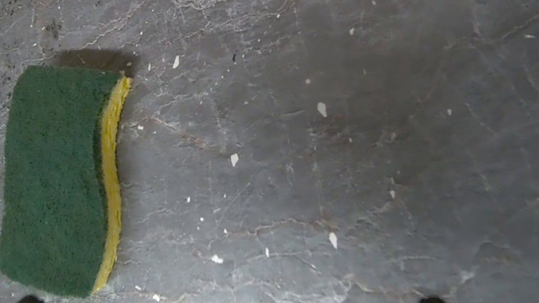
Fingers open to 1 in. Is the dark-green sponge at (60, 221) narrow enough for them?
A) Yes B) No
B
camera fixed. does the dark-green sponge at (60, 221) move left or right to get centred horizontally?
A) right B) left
A
